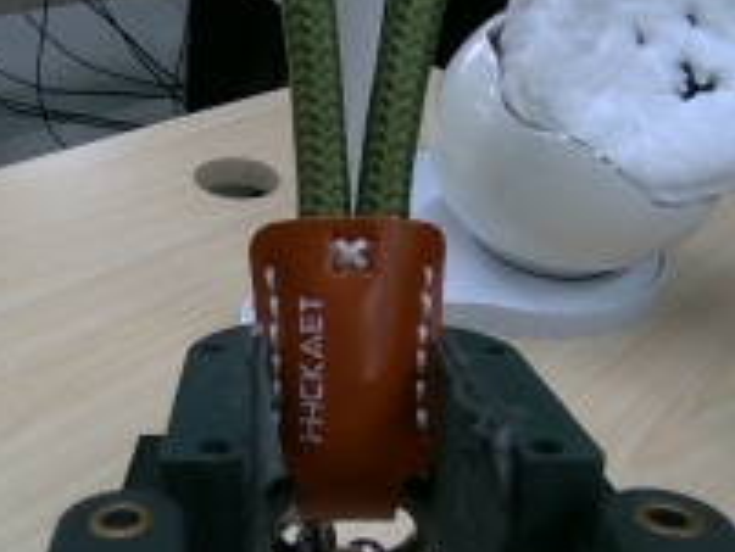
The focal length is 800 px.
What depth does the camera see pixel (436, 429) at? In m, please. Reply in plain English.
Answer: Looking through the camera, pixel (436, 429) is about 0.090 metres away.
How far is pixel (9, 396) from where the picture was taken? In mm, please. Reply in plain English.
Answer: Relative to the camera, pixel (9, 396) sits at a depth of 285 millimetres.
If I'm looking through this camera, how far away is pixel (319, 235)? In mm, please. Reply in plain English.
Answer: From where the picture was taken, pixel (319, 235) is about 84 millimetres away.
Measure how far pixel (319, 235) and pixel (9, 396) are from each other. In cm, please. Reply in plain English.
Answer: Measured point to point, pixel (319, 235) and pixel (9, 396) are 24.5 centimetres apart.
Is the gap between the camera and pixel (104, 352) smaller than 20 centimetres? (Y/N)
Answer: N
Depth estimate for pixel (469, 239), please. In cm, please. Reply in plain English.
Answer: Pixel (469, 239) appears at a camera distance of 40.1 centimetres.
